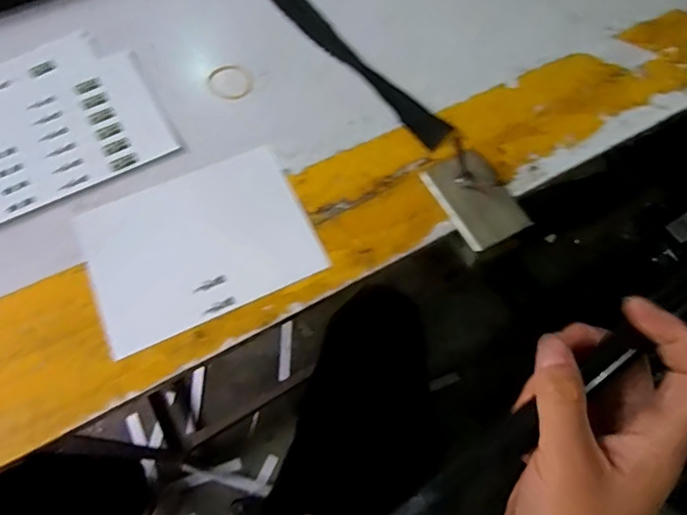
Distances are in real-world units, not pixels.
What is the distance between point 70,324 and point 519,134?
394 mm

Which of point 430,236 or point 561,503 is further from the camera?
point 430,236

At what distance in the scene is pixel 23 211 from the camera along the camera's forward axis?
16.10 inches

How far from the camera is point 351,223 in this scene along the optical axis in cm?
41.5

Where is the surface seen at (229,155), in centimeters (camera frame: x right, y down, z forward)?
(-9.6, -8.7, 43.5)

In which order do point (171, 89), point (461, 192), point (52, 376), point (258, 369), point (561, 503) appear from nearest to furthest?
1. point (561, 503)
2. point (52, 376)
3. point (461, 192)
4. point (171, 89)
5. point (258, 369)

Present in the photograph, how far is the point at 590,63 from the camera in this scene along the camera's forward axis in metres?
0.486

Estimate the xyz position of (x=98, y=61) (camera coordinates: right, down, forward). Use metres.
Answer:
(-0.226, -0.182, 0.471)

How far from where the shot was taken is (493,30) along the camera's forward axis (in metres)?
0.501

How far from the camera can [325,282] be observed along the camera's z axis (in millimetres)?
396

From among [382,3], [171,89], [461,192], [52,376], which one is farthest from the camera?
[382,3]

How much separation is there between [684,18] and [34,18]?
0.653 metres

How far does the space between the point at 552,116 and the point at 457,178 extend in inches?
4.87

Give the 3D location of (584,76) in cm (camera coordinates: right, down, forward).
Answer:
(23.5, -17.6, 48.1)

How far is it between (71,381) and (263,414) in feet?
2.394

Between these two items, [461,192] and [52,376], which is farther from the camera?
[461,192]

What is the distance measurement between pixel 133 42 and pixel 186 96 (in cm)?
8.4

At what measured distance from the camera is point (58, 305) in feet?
1.244

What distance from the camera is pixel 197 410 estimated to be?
3.454 ft

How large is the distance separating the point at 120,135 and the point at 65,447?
14.83 inches

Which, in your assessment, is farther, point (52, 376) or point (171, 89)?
point (171, 89)

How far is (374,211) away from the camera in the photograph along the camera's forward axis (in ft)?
1.382

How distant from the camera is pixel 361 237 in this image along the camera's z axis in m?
0.411
